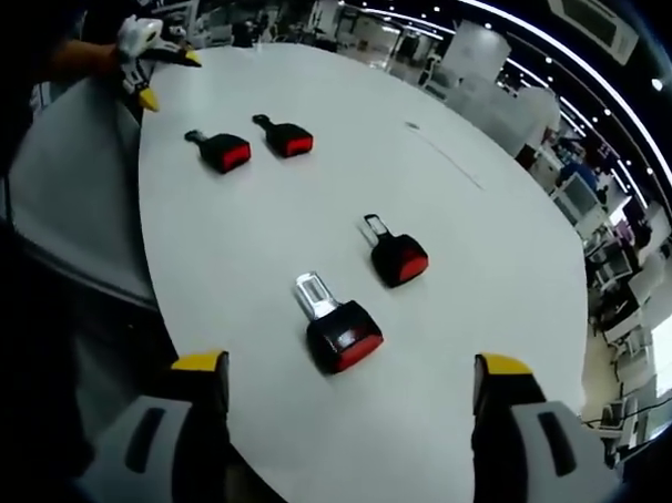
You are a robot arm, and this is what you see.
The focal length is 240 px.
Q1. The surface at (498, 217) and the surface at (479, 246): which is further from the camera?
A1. The surface at (498, 217)

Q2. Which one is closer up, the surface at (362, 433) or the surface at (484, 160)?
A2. The surface at (362, 433)

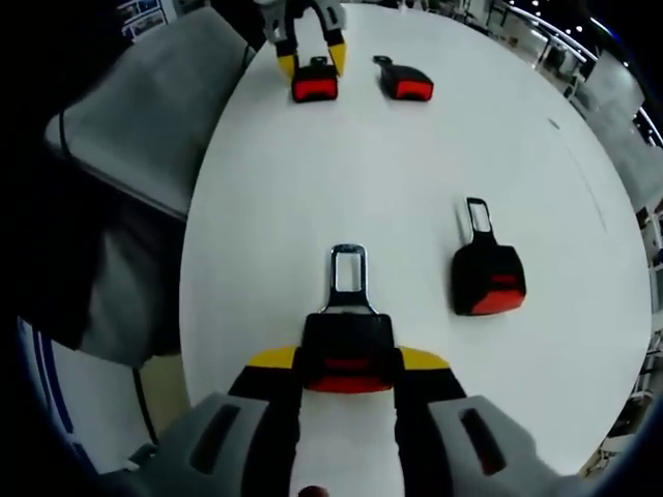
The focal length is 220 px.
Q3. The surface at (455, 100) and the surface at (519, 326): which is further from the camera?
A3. The surface at (455, 100)

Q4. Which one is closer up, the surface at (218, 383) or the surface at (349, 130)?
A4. The surface at (218, 383)

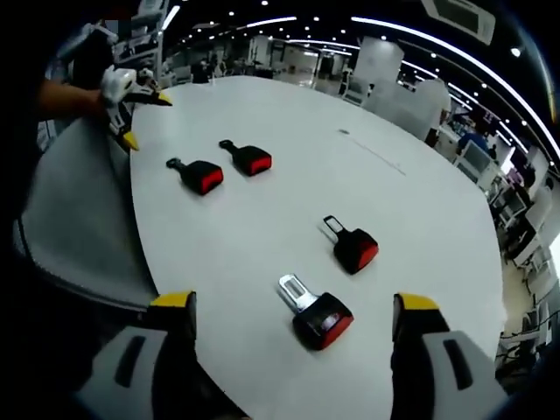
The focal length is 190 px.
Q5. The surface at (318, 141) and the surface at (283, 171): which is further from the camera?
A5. The surface at (318, 141)

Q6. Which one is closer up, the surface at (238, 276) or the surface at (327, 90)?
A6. The surface at (238, 276)

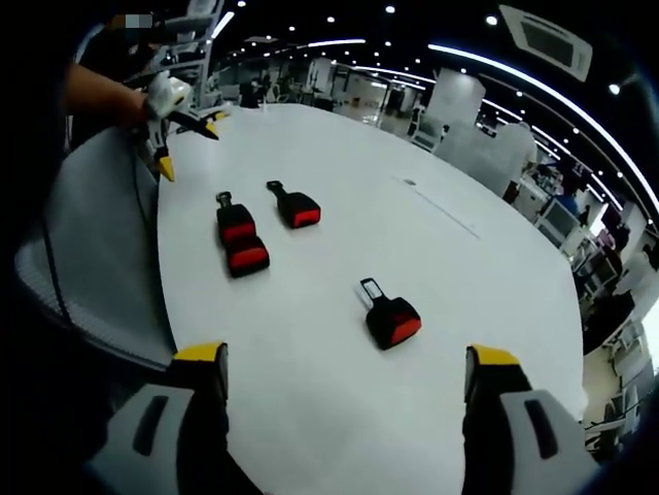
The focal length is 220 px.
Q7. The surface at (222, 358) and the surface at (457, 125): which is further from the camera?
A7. The surface at (457, 125)

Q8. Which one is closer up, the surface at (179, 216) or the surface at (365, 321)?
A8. The surface at (365, 321)

